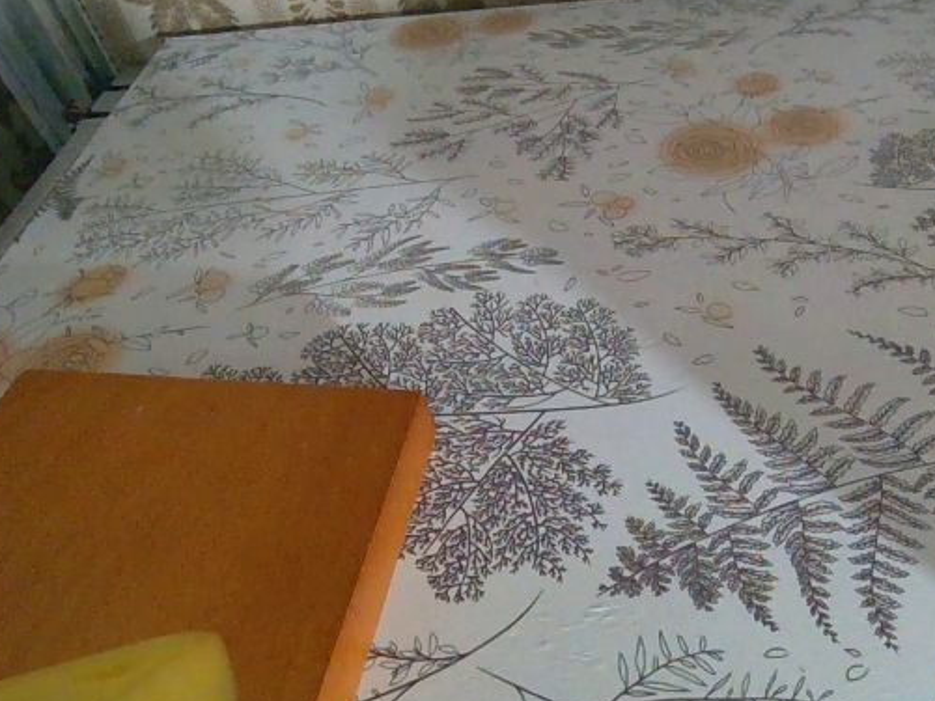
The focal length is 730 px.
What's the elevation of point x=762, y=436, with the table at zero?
0.0 cm.
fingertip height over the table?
6.5 cm.
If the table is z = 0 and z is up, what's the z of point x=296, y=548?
1.8 cm.
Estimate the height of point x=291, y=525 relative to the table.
1.8 cm.
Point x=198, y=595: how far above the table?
1.8 cm.
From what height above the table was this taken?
15.9 cm.
